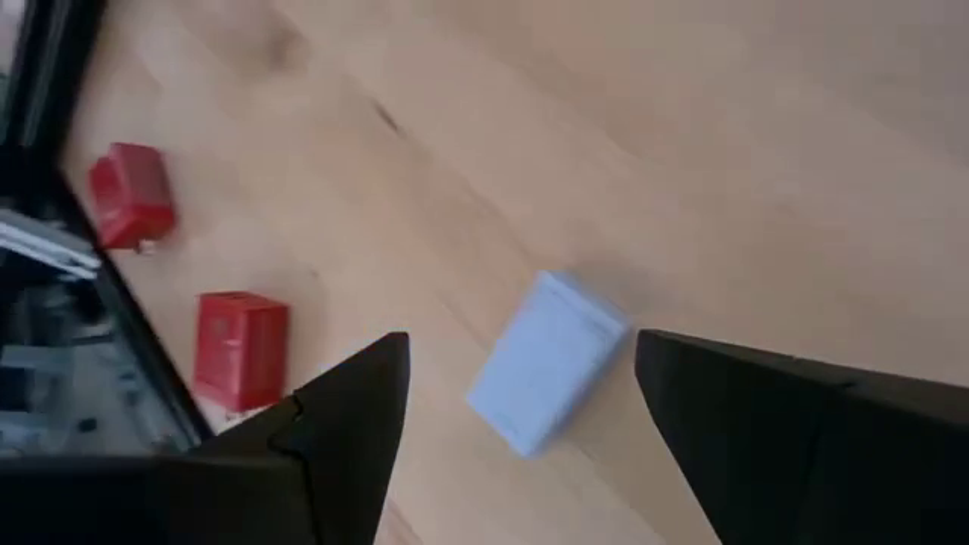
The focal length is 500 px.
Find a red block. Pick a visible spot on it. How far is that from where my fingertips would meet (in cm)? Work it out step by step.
Where the fingertips would meet: pixel (530, 356), depth: about 10.9 cm
Red block: pixel (244, 320), depth: about 25.2 cm
Ahead = object depth - fingertip depth = 25.2 - 10.9 = 14.3 cm
Right of the fingertips: about -13.3 cm
Down from the fingertips: about 0.6 cm
Total distance = sqrt(ahead^2 + right^2 + down^2) = sqrt(14.3^2 + (-13.3)^2 + 0.6^2) = 19.5 cm
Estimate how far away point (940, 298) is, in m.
0.131
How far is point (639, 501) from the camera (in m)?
0.175
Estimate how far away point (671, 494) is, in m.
0.169
